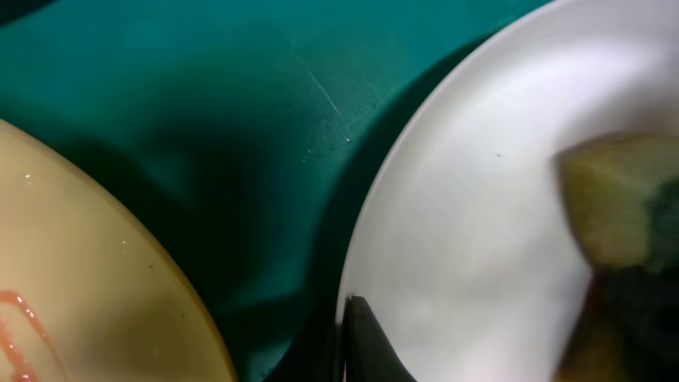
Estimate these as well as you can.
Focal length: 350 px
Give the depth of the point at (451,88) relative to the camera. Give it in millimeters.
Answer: 94 mm
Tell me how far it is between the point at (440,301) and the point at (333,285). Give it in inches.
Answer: 1.3 in
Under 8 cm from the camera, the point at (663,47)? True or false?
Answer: False
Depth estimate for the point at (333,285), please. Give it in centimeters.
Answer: 10.3 cm
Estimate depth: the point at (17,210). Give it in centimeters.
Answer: 8.2 cm
